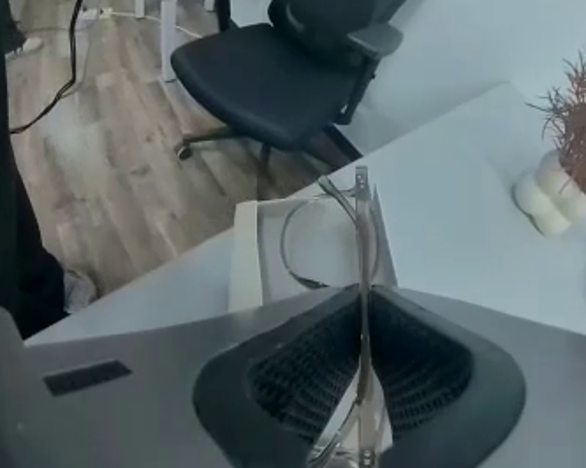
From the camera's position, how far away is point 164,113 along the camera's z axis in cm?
117.4

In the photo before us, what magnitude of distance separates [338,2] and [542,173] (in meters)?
0.868

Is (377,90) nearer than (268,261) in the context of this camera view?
No

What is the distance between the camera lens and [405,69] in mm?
772

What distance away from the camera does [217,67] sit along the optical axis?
2.291 feet

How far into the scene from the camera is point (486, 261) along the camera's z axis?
8.86 inches

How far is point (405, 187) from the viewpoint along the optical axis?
24.3cm

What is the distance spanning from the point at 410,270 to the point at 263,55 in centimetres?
85.9

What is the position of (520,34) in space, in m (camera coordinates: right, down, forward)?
(0.617, -0.538, 0.418)

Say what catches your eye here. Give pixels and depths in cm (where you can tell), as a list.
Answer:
- white vase (556,192): 21.2 cm
- glasses (366,305)

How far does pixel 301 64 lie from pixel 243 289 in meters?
0.879

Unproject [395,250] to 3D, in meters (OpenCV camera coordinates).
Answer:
(0.083, 0.016, 0.213)

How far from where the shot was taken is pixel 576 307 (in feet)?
0.714

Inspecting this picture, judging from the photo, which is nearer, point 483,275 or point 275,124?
point 483,275

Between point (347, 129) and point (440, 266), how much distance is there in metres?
1.098

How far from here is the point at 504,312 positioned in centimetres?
20.4

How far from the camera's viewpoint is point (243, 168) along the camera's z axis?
3.697 ft

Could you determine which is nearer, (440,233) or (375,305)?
(375,305)
